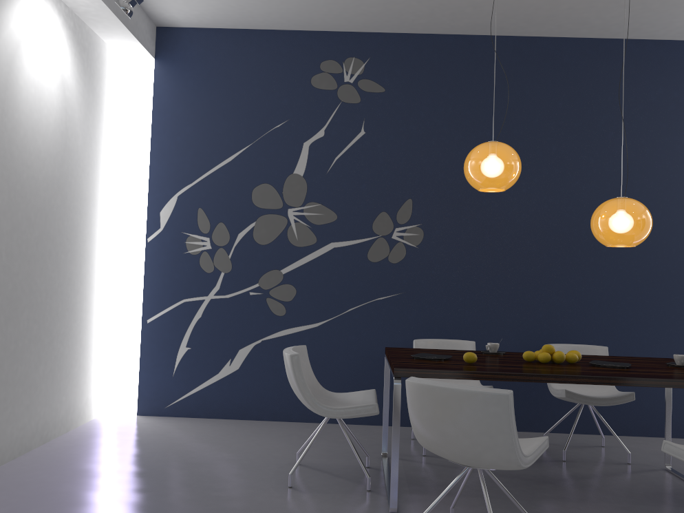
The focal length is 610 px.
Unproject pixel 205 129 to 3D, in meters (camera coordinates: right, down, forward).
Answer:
(-1.23, -1.15, 5.50)

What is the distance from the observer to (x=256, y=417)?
5.37 m

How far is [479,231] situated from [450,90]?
1283 mm

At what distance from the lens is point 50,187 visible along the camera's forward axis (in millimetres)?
4360

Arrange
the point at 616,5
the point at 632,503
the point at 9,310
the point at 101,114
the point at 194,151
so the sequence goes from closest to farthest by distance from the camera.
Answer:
the point at 632,503
the point at 9,310
the point at 616,5
the point at 101,114
the point at 194,151

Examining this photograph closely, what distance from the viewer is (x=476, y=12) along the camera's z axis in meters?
5.04

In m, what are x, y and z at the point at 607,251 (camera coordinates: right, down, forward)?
(2.34, -0.04, 5.35)

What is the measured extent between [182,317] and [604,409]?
378 cm

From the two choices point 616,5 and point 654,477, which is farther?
point 616,5

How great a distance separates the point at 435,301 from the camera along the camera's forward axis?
5.38 m

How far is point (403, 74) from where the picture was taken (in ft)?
18.0

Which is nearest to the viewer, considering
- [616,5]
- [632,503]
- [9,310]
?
[632,503]

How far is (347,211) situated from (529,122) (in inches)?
71.1

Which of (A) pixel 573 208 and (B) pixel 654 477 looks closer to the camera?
(B) pixel 654 477

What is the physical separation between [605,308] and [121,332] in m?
4.40

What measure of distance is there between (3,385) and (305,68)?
3501 mm

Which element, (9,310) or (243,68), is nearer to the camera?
(9,310)

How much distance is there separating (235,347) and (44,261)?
177 centimetres

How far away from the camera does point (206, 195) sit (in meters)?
5.47

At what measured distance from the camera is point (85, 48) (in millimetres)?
4831

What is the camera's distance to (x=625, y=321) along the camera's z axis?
5321 mm

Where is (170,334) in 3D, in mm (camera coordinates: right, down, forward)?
(-1525, 697, 5423)

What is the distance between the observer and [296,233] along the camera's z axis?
5434 millimetres
